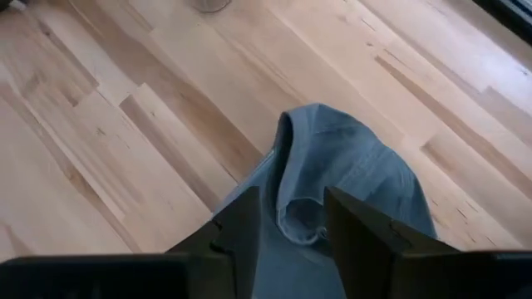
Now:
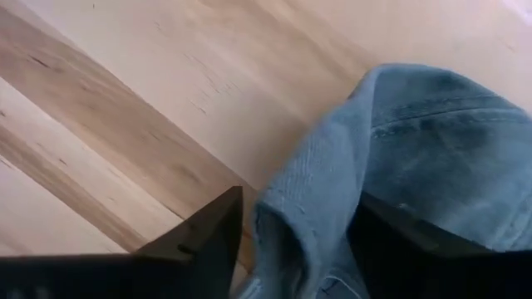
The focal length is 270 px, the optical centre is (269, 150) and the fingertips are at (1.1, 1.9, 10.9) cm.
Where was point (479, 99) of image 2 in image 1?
[355, 122]
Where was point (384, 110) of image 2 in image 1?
[321, 124]
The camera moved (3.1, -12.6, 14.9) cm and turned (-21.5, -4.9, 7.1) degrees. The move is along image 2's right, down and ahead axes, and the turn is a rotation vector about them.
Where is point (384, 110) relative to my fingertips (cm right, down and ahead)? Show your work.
Same point in image 1: (321, 124)
Lens distortion: small
Corrected for the turn = (321, 124) rotated by (21.5, 4.9, -7.1) degrees = (343, 2)
Parallax in y = 2 - 110 = -108 px
Pixels from centre = 2 - 150 = -148 px
Depth = (focal length × move down - pixels from centre × move ahead) / parallax = (270 × (-12.6) - (-148) × 14.9) / (-108) = (-3402 - (-2205.2)) / (-108) = -1196.8 / (-108) = 11.1 cm
Right of the camera = (x - centre x) × depth / focal length = (384 - 269) × 11.1 / 270 = 4.7 cm
Down from the camera = (y - centre y) × depth / focal length = (110 - 150) × 11.1 / 270 = -1.6 cm
Offset = (right, down, depth) - fingertips = (4.7, -1.6, 11.1) - (1.1, 1.9, 10.9) = (3.6, -3.5, 0.2) cm
Between the fingers? no
